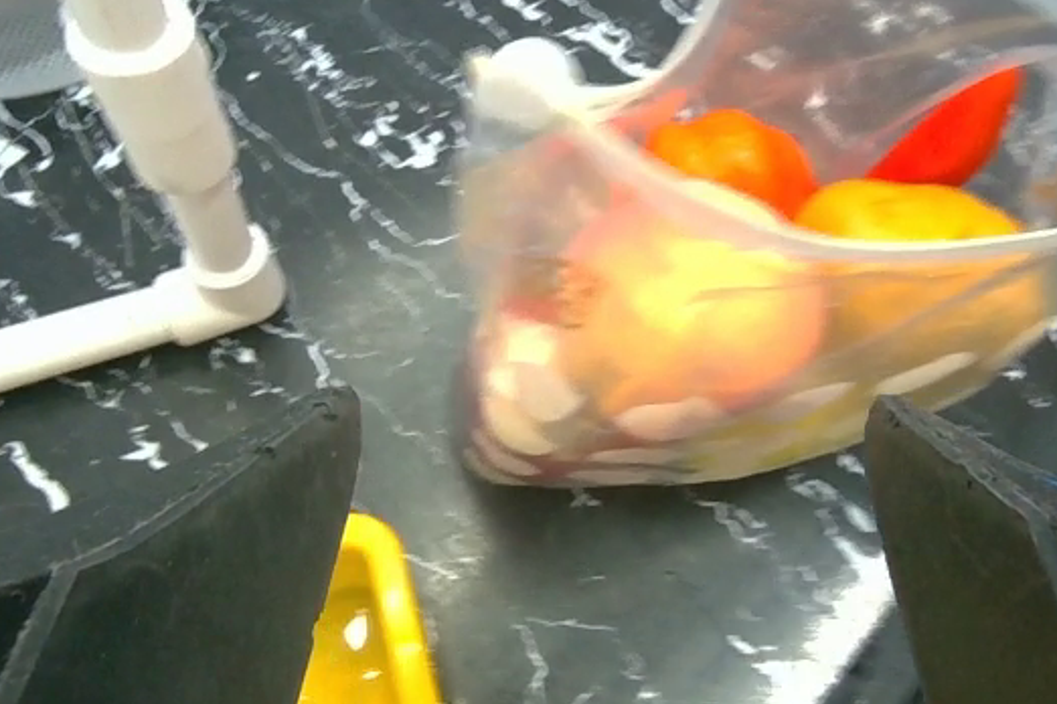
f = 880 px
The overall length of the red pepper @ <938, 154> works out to 1.8 inches.
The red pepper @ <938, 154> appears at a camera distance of 11.2 inches.
